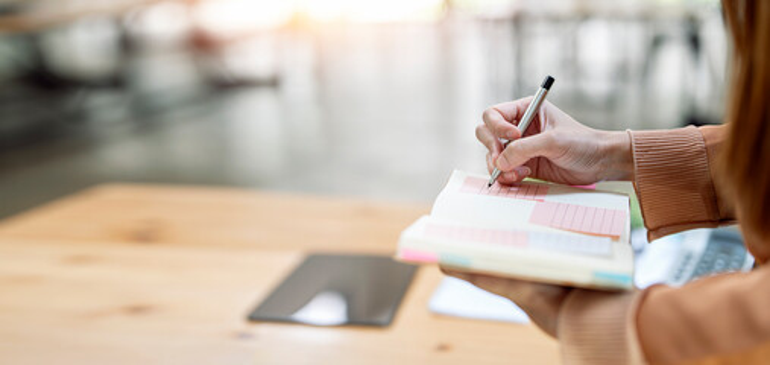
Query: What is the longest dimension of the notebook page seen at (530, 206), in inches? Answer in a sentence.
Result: I'd put the notebook page seen at (530, 206) at 7.0 in.
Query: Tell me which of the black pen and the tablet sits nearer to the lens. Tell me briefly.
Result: the black pen
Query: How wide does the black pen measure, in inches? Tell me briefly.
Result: 0.3 in, roughly.
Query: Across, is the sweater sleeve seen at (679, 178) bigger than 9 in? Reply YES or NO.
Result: NO
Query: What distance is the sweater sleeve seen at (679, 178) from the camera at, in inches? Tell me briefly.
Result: 41.7 in or so.
